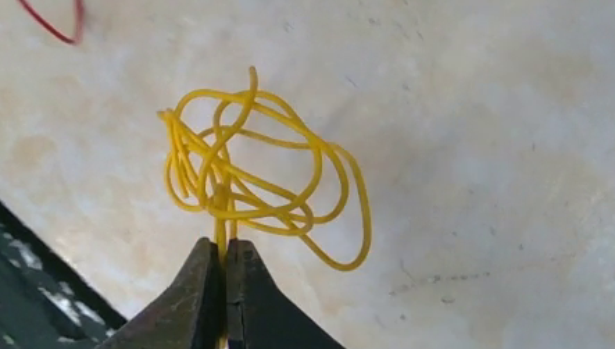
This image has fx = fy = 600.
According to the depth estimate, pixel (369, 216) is 20.3cm from the camera.
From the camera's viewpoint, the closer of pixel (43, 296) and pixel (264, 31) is pixel (264, 31).
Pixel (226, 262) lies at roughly 12.4cm from the camera.
